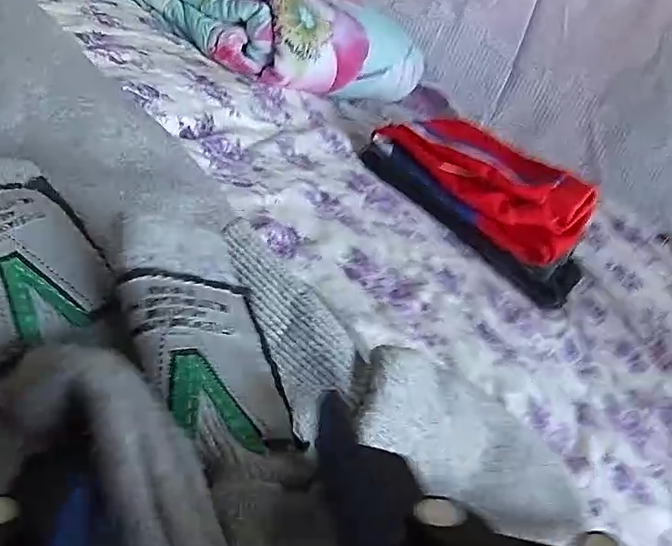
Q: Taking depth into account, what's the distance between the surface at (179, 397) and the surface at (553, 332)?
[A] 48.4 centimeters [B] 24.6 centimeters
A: [A] 48.4 centimeters
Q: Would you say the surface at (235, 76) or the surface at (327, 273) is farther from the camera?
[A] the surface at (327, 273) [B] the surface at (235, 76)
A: [B] the surface at (235, 76)
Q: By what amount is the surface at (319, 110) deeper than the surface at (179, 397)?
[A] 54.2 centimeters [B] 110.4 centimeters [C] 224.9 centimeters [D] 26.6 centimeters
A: [A] 54.2 centimeters
